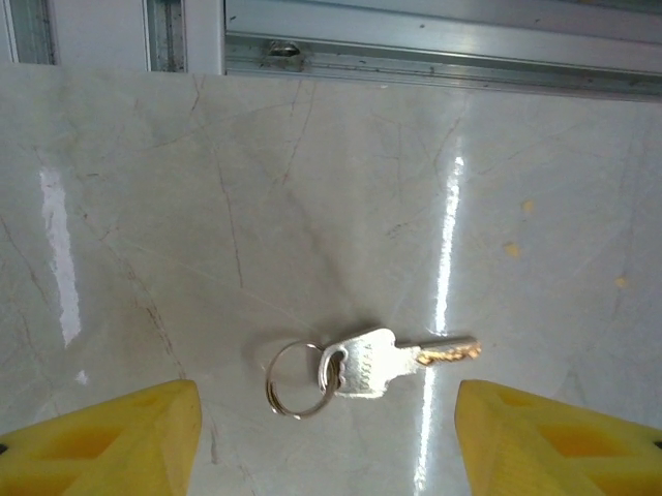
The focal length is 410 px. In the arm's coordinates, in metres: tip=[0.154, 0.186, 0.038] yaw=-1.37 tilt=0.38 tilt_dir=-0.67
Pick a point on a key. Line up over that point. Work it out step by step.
Key: pixel (370, 357)
Where the gripper would land: (305, 360)
Error right in the image: about 0.019 m
Error up in the image: about -0.001 m
Image right, in the arm's axes = (cos(yaw), sin(yaw)) = (cos(-1.37), sin(-1.37)) = (0.199, -0.980)
Image up, in the arm's axes = (-sin(yaw), cos(yaw)) = (0.980, 0.199)
Move = error right * image right + error up * image up = 0.019 * (0.199, -0.980) + (-0.001) * (0.980, 0.199) = (0.003, -0.019) m
New position = tip + move = (0.154, 0.186) + (0.003, -0.019) = (0.157, 0.167) m
Length of the move = sqrt(0.003^2 + (-0.019)^2) = 0.019 m
Lined up before moving (within 0.02 m)? 0.019 < 0.02, so yes
